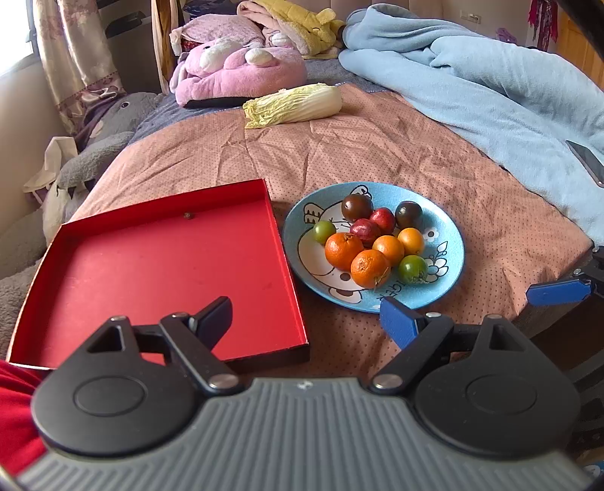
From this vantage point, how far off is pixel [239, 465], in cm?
3.5 centimetres
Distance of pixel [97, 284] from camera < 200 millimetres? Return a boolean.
False
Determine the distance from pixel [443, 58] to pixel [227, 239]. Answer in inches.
26.5 inches
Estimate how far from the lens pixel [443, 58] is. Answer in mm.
555 millimetres
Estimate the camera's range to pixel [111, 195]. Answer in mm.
404 millimetres
